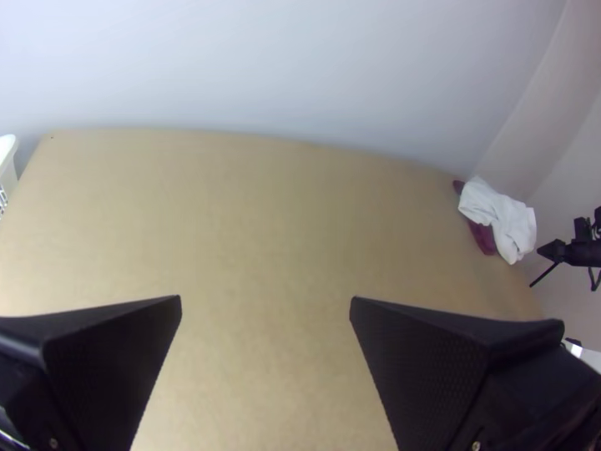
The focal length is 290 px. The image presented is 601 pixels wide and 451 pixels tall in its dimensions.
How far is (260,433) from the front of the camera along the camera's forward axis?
9.57 inches

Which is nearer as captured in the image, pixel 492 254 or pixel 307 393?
pixel 307 393

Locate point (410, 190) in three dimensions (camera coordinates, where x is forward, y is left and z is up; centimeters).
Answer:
(69.9, -28.3, 9.0)

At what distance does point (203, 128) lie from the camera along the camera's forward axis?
659 mm

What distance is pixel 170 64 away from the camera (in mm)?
512

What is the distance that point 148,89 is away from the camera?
0.535 m

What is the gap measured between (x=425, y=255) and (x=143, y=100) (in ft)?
2.301

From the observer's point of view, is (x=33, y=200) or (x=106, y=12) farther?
(x=106, y=12)

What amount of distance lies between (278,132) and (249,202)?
0.349m

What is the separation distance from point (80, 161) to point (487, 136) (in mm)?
1341

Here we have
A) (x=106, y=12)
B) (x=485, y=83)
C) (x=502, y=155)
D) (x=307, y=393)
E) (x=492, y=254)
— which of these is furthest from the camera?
(x=502, y=155)

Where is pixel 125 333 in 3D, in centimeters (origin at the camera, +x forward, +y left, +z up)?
(6.2, 4.6, -2.9)

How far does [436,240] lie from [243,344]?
48.2 cm

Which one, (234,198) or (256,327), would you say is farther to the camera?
(234,198)

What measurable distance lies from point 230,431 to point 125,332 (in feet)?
0.829

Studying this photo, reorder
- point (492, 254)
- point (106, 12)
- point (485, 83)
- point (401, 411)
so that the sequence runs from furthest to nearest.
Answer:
point (485, 83), point (492, 254), point (106, 12), point (401, 411)

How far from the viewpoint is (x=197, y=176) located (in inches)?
18.08

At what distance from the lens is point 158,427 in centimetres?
20.9

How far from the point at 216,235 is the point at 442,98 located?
819 mm

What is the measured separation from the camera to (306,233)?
462 millimetres

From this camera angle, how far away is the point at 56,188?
0.334 meters

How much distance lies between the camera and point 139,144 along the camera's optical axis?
1.526ft

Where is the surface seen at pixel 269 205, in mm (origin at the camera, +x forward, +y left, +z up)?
(472, 51, 32)
